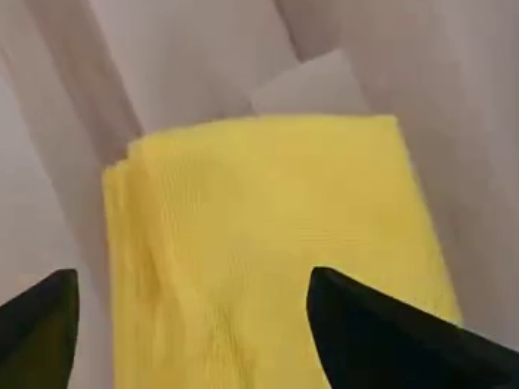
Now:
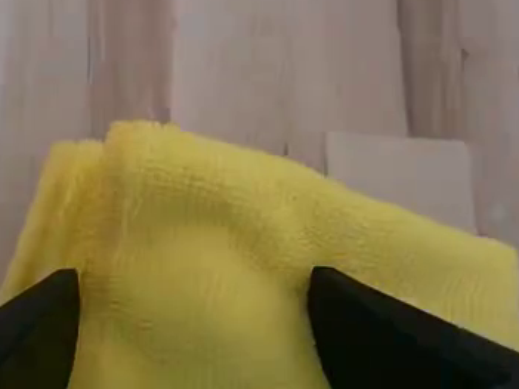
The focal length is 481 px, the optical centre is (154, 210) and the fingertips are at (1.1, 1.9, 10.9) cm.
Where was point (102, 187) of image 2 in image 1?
[139, 186]
